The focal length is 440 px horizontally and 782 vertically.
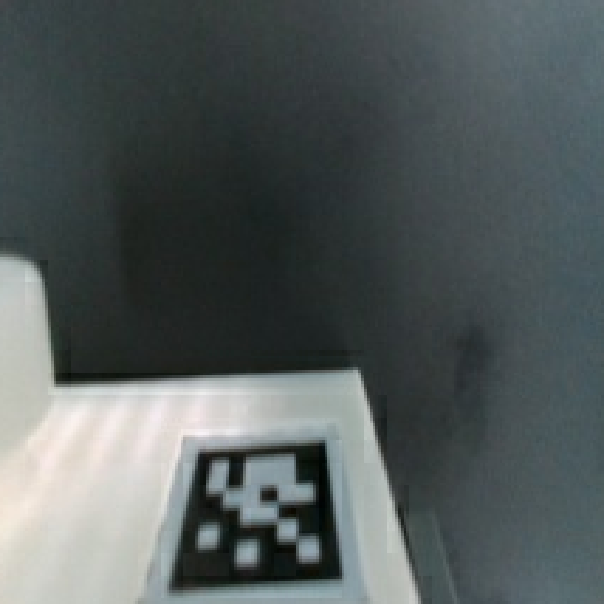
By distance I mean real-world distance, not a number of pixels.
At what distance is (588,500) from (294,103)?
76 mm

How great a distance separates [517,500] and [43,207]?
3.79 inches

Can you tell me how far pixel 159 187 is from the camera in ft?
0.26

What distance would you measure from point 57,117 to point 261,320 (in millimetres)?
40

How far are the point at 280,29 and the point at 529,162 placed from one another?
0.05 meters

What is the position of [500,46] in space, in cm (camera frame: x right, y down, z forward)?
(3.5, -2.5, 7.8)

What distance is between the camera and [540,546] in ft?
0.31

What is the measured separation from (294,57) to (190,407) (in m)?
0.04

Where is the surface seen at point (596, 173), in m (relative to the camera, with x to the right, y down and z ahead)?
(0.054, -0.013, 0.082)

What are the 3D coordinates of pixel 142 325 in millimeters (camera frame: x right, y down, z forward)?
(-30, 2, 83)

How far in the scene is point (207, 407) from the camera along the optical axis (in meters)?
0.08

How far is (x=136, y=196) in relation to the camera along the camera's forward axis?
79mm

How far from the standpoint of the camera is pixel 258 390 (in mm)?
83

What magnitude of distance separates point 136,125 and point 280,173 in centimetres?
2.5

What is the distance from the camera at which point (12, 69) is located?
75mm

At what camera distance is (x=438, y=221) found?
8.2 cm

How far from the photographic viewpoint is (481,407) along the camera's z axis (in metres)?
0.09

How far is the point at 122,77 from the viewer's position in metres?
0.08
